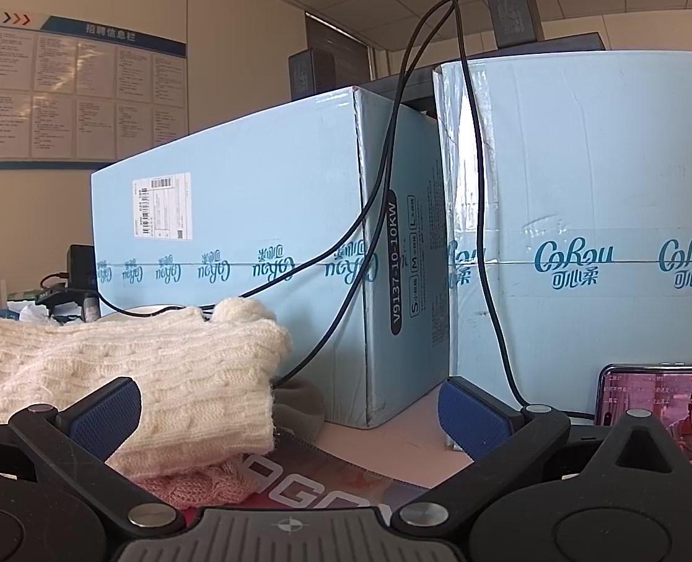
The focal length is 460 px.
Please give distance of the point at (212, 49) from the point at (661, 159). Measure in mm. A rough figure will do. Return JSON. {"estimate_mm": 2778}
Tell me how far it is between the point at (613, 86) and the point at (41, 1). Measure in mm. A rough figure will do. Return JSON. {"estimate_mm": 2382}
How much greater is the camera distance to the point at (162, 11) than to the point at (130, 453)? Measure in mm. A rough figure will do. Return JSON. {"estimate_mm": 1933}
